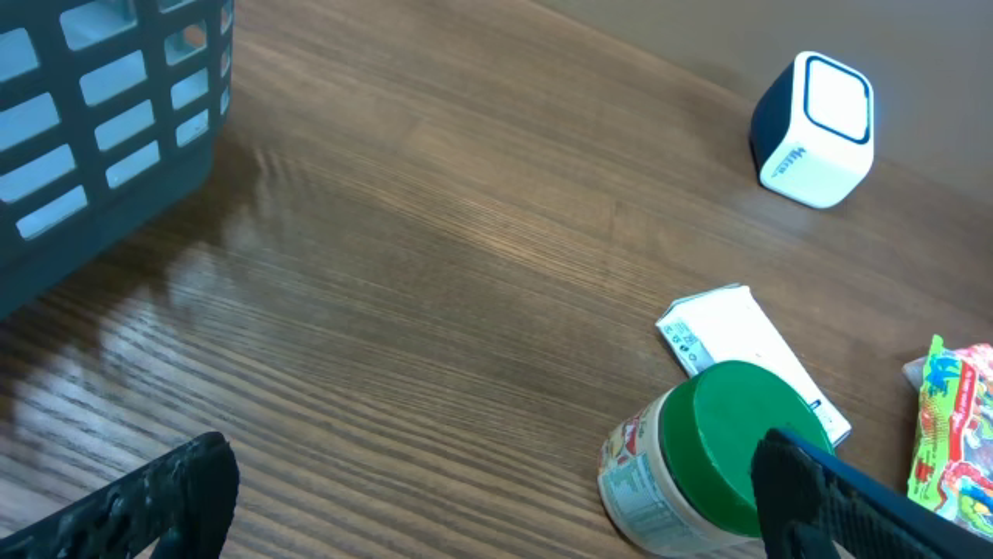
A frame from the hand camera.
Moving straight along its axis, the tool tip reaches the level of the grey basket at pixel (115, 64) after 12.3 centimetres.
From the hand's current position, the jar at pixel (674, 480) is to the right.
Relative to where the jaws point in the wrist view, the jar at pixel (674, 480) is 8.7 centimetres down.
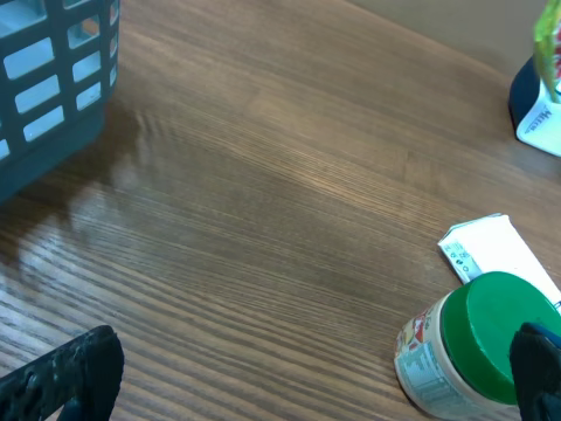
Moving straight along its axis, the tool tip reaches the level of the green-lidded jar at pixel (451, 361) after 7.1 centimetres.
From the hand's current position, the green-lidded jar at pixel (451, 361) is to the right.
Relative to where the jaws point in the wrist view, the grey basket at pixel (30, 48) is 6.3 centimetres up.
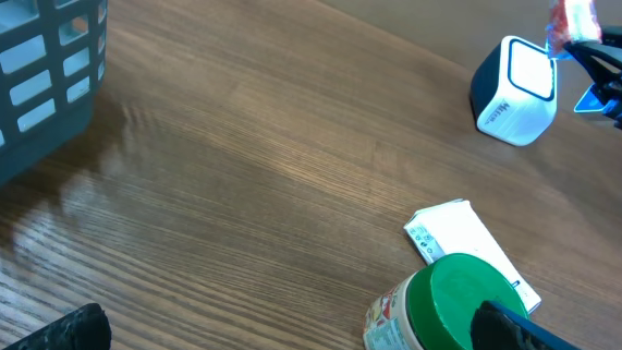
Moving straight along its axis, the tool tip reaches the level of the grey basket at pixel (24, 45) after 11.9 centimetres.
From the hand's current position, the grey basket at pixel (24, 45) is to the left.
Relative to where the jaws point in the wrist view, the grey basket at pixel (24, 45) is 6.3 centimetres up.
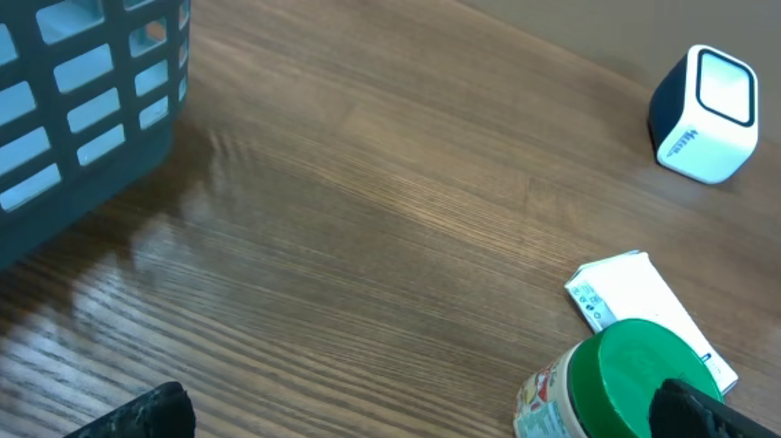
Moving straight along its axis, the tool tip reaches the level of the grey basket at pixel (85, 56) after 12.0 centimetres.
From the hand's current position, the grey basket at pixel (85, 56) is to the left.
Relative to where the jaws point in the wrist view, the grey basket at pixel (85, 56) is 6.3 centimetres up.
